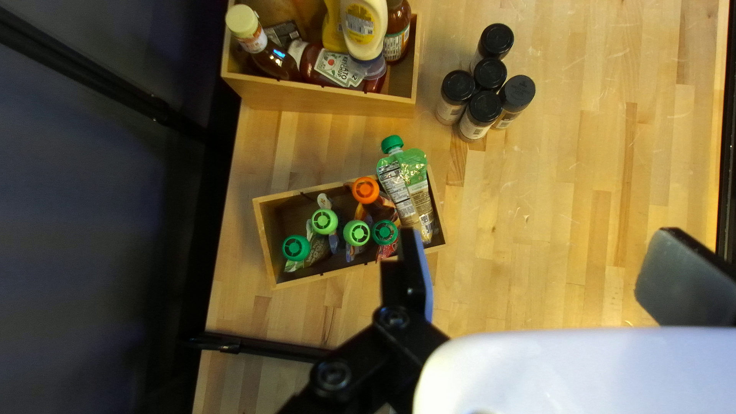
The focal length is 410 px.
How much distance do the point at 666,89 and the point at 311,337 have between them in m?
0.68

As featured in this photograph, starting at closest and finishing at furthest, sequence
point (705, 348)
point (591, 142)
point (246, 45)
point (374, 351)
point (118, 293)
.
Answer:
point (705, 348), point (374, 351), point (246, 45), point (591, 142), point (118, 293)

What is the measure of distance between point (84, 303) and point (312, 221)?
14.81 inches

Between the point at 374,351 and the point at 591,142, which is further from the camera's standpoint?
the point at 591,142

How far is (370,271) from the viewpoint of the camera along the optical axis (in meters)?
0.64

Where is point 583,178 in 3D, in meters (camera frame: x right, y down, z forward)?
(0.341, -0.063, 0.630)

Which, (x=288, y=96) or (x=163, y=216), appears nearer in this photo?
(x=288, y=96)

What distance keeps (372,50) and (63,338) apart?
605 millimetres

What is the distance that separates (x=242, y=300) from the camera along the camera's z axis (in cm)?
64.6

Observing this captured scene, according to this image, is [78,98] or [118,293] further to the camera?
[118,293]

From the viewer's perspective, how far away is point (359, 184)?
1.914 feet

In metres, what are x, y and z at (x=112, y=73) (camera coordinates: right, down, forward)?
(-0.385, -0.221, 0.615)

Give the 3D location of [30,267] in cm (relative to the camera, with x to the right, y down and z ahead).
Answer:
(-43.4, 6.4, 52.3)

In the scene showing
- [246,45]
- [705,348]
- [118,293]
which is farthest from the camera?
[118,293]

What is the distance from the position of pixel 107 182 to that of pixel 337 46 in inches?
16.40

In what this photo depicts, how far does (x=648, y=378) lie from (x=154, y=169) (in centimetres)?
80.7

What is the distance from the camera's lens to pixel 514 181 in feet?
2.09

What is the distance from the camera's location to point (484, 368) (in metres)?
0.07

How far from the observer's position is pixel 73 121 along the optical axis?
562 millimetres

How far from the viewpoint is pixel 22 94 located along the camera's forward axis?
19.15 inches

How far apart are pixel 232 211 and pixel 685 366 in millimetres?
650

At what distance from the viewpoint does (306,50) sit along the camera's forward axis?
0.61 meters

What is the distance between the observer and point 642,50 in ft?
2.11
